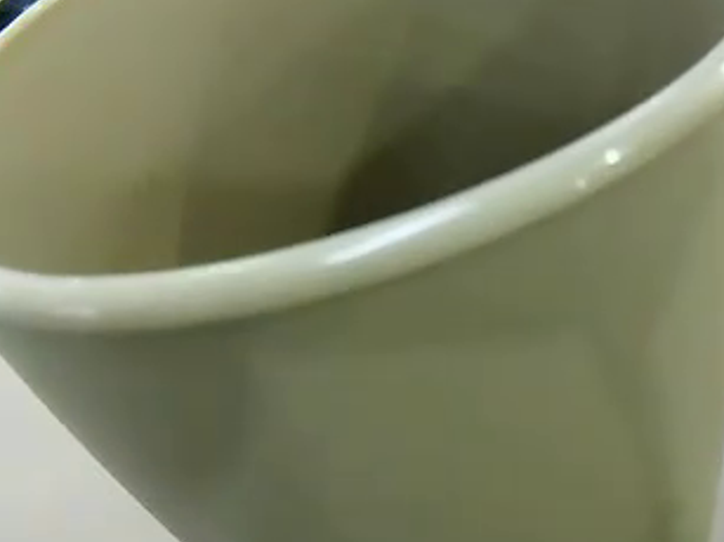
Prompt: In this image, is the spot at pixel 239,500 over 10 cm away from the camera?
Response: No

Prompt: How far away from the viewer does the spot at pixel 392,533 sit?
Response: 7.5 cm

Prompt: Compute the norm of the vector from the spot at pixel 442,512 to the spot at pixel 239,500.
Response: 1.8 cm

Prompt: Say the depth of the spot at pixel 567,500.
Response: 7.6 cm

